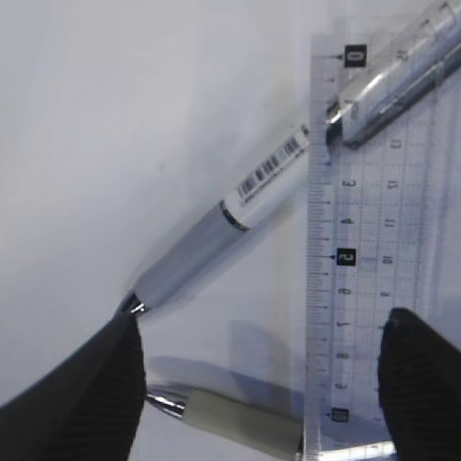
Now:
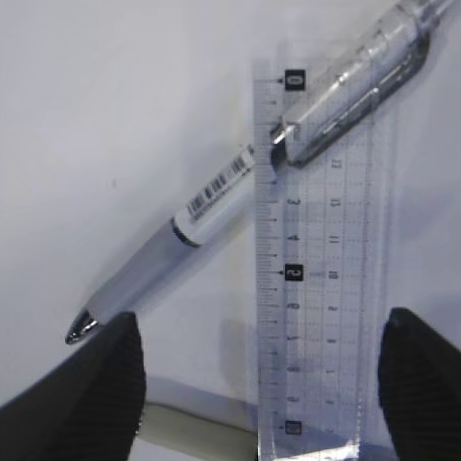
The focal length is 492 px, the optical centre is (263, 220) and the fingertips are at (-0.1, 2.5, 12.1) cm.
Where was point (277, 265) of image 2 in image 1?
[329, 249]
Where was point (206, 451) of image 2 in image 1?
[251, 438]
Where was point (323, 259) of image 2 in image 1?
[377, 244]
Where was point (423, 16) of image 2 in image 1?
out of view
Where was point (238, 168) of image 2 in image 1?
[291, 149]
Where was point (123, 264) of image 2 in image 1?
[169, 248]
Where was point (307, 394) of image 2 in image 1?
[356, 381]
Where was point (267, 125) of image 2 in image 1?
[324, 103]
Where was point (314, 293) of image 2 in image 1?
[366, 278]
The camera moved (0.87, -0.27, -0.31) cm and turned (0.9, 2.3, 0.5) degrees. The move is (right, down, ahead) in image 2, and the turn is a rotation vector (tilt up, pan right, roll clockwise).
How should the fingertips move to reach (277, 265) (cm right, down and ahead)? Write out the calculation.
Match in image 1: (329, 249)
Lens distortion: small
With the camera's turn undone = (329, 249) rotated by (-0.9, -2.3, -0.5) degrees = (309, 256)
Disparity in x = 309 − 277 = 32 px
Pixels from centre = 309 − 263 = 46 px
Depth = (focal length × move right − pixels from centre × move ahead) ÷ disparity = (492 × 0.87 − 46 × (-0.31)) ÷ 32 = (428.04 − (-14.26)) ÷ 32 = 442.3 ÷ 32 = 13.8 cm
Right of the camera = (x − centre x) × depth ÷ focal length = (277 − 263) × 13.8 ÷ 492 = 0.4 cm
Down from the camera = (y − centre y) × depth ÷ focal length = (265 − 220) × 13.8 ÷ 492 = 1.3 cm
From the fingertips = (right, down, depth) − fingertips = (0.4, 1.3, 13.8) − (-0.1, 2.5, 12.1) = (0.5, -1.2, 1.7) cm
Between the fingers? no
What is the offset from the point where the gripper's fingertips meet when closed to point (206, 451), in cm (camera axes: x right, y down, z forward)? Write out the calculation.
Match in image 1: (251, 438)
Lens distortion: small
With the camera's turn undone = (251, 438) rotated by (-0.9, -2.3, -0.5) degrees = (233, 448)
Disparity in x = 233 − 206 = 27 px
Pixels from centre = 233 − 263 = -30 px
Depth = (focal length × move right − pixels from centre × move ahead) ÷ disparity = (492 × 0.87 − (-30) × (-0.31)) ÷ 27 = (428.04 − 9.3) ÷ 27 = 418.74 ÷ 27 = 15.5 cm
Right of the camera = (x − centre x) × depth ÷ focal length = (206 − 263) × 15.5 ÷ 492 = -1.8 cm
Down from the camera = (y − centre y) × depth ÷ focal length = (451 − 220) × 15.5 ÷ 492 = 7.3 cm
From the fingertips = (right, down, depth) − fingertips = (-1.8, 7.3, 15.5) − (-0.1, 2.5, 12.1) = (-1.7, 4.8, 3.4) cm
Between the fingers? no
